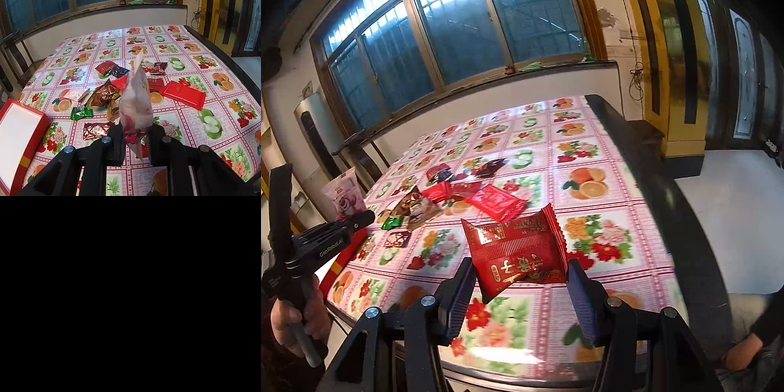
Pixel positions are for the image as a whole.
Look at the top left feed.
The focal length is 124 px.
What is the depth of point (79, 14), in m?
1.165
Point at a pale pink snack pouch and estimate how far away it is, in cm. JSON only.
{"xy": [136, 101], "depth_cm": 7.8}
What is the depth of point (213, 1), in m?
1.009
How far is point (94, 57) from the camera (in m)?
0.492
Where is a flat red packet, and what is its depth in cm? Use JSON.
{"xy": [183, 94], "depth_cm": 29.0}
